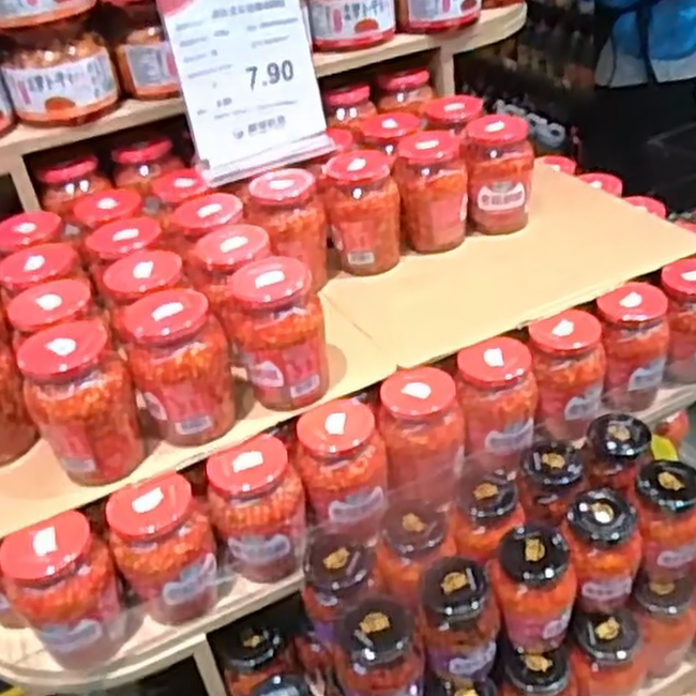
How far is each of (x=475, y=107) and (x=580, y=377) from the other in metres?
0.37

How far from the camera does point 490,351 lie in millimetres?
769

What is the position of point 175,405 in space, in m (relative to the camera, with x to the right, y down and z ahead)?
(-0.141, 0.047, 0.668)

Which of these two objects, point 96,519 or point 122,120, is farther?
point 122,120

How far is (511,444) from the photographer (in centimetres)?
77.6

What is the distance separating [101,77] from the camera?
32.89 inches

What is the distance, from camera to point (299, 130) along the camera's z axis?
90.7cm

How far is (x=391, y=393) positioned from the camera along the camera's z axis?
0.73 meters

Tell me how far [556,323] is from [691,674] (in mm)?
376

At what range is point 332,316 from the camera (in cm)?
83.1

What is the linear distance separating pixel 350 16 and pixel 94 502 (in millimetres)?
601

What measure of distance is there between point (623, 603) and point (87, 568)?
0.47 m

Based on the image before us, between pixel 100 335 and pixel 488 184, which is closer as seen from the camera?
pixel 100 335

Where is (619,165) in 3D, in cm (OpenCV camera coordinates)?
(77.5, -52.0, 230.9)

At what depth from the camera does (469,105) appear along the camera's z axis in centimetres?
97.6

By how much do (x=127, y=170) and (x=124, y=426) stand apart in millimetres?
373

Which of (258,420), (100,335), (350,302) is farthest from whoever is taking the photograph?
(350,302)

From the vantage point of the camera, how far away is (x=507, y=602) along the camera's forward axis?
2.213ft

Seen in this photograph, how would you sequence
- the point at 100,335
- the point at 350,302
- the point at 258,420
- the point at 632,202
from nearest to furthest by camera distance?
the point at 100,335 → the point at 258,420 → the point at 350,302 → the point at 632,202

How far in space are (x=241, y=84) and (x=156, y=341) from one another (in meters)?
0.34

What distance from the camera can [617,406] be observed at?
2.773 ft

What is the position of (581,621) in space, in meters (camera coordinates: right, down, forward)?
(0.212, 0.248, 0.721)

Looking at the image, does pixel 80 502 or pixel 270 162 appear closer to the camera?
pixel 80 502
